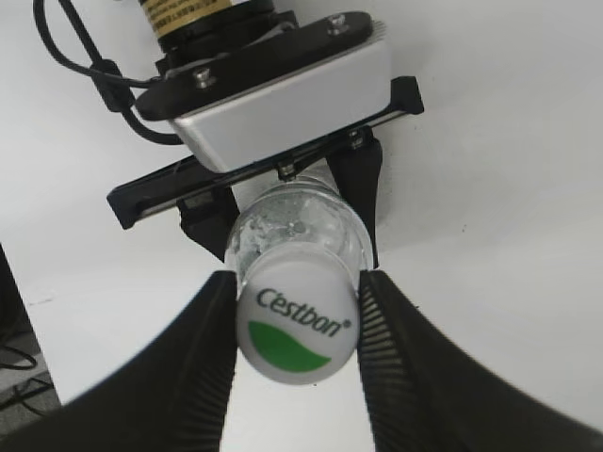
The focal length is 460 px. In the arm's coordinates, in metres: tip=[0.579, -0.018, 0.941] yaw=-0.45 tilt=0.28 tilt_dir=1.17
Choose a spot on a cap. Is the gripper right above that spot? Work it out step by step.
Cap: pixel (294, 325)
Going straight down, the gripper lands at: (299, 305)
Gap right in the picture ≈ -0.001 m
Gap up in the picture ≈ 0.000 m
Picture right, in the arm's axes = (cos(yaw), sin(yaw)) = (cos(-0.45), sin(-0.45)) = (0.900, -0.435)
Picture up, in the arm's axes = (-sin(yaw), cos(yaw)) = (0.435, 0.900)
Move = gap right × picture right + gap up × picture up = -0.001 × (0.900, -0.435) + 0.000 × (0.435, 0.900) = (-0.001, 0.000) m
Target = tip + move = (0.579, -0.018) + (-0.001, 0.000) = (0.578, -0.018) m
Distance to move = √((-0.001)² + 0.000²) = 0.001 m
Lined up (within 0.02 m)? 0.001 < 0.02, so yes
